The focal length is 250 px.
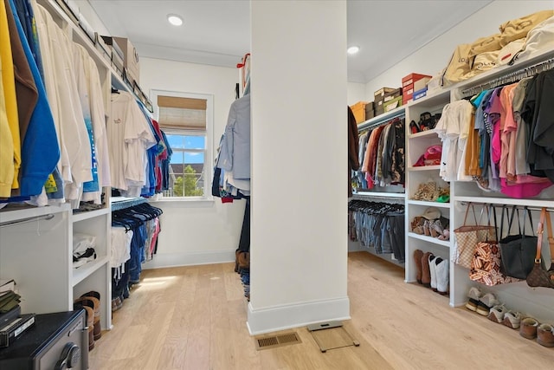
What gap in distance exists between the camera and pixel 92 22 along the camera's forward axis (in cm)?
243

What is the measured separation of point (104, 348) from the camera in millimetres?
1561

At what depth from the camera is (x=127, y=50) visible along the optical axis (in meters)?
2.29

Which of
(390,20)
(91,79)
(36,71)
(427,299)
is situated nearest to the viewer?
(36,71)

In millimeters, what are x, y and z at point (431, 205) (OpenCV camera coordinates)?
(1504, 202, 2457)

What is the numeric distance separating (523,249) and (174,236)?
133 inches

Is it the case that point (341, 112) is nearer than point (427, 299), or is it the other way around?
point (341, 112)

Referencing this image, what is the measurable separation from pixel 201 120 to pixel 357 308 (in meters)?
2.85

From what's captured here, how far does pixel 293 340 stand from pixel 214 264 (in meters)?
1.93

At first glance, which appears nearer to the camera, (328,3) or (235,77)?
(328,3)

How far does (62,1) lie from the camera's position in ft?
4.16

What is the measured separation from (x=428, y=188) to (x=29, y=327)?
3084mm

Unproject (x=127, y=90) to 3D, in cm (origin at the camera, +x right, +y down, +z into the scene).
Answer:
(-130, -82, 220)

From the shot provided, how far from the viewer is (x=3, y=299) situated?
1.05 m

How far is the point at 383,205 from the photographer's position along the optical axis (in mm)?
3318

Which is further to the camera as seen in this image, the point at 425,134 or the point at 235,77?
the point at 235,77

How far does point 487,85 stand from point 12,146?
287cm

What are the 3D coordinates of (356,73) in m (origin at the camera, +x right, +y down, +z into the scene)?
(1.27, -1.79, 4.05)

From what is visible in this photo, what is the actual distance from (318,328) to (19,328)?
155cm

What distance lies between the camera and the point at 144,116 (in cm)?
193

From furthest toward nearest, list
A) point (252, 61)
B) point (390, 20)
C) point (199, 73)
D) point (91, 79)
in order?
1. point (199, 73)
2. point (390, 20)
3. point (252, 61)
4. point (91, 79)

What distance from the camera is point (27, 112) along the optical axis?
0.75 meters

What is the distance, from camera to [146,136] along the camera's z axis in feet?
6.35
